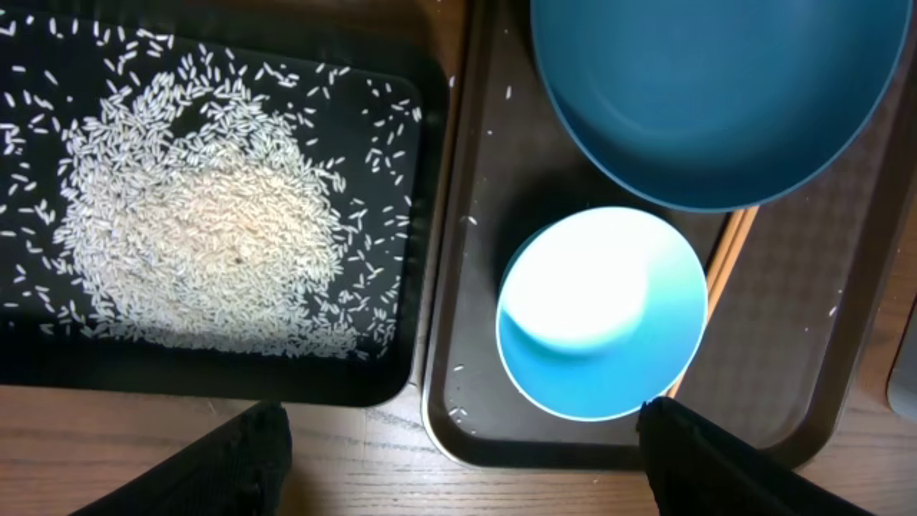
need to line up on the round blue plate at (x=714, y=93), how much each way
Give it in mm. -> 153 millimeters right; 39 millimeters up
How much reach is still needed along the approach axis to get level with the round blue plate at (x=714, y=93)? Give it in mm. -> roughly 224 millimeters
How much further along its pointing direction must the tool tip go to reach the level of the shallow black tray at (x=62, y=363)? Give it in mm. -> roughly 123 millimeters
gripper has to go left to reach the brown serving tray at (x=765, y=386)? -> nope
Camera-to-brown serving tray at (x=765, y=386) range? Give it in mm. -> roughly 332 millimeters
Which way must you shift to be aligned with the shallow black tray at (x=62, y=363): left or right? -> left
